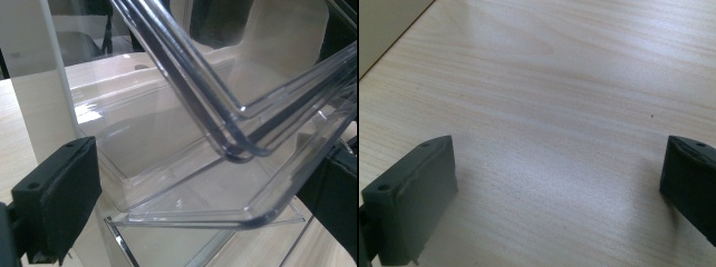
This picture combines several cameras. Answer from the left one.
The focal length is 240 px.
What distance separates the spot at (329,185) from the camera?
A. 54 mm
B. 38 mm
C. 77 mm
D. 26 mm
C
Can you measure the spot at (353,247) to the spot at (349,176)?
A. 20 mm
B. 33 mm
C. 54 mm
A
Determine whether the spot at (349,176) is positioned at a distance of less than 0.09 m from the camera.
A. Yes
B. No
A
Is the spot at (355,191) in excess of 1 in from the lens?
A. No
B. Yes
B
